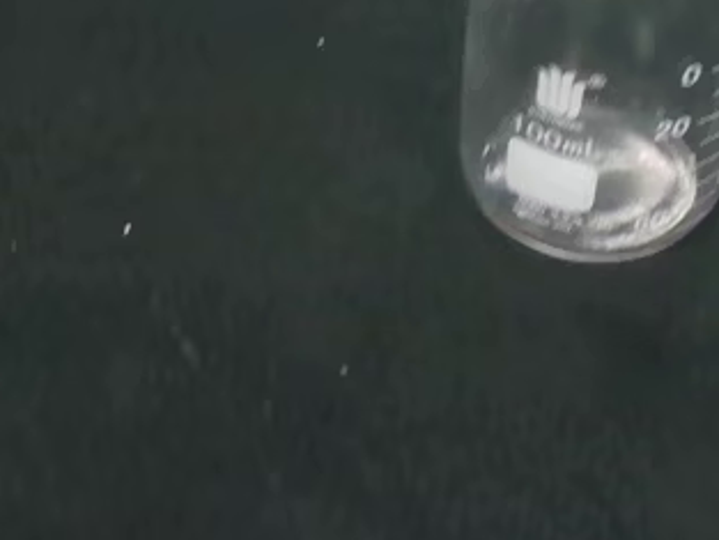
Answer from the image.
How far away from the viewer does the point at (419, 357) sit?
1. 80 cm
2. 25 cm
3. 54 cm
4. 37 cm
2
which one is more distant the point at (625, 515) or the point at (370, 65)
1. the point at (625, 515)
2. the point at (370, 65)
2
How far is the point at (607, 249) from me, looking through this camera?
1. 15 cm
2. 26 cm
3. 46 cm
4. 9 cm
2
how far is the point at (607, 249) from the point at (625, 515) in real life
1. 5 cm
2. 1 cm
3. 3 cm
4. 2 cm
1
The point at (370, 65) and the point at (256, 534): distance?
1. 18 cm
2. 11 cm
2
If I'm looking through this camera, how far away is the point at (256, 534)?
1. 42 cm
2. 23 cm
2
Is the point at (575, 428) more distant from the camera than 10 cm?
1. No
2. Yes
2
